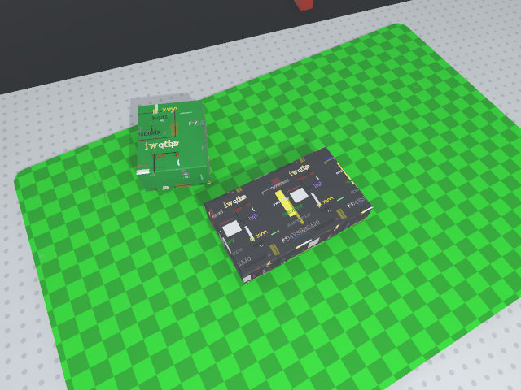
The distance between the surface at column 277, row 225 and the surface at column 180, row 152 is 0.093 metres.
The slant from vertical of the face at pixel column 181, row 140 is 90°.
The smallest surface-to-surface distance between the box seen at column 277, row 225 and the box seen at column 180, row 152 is 0.023 metres.
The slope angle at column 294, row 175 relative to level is 0°.
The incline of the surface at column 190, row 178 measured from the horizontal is 90°.
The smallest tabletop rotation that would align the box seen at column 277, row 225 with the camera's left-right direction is 29°.
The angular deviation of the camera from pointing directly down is 28°.
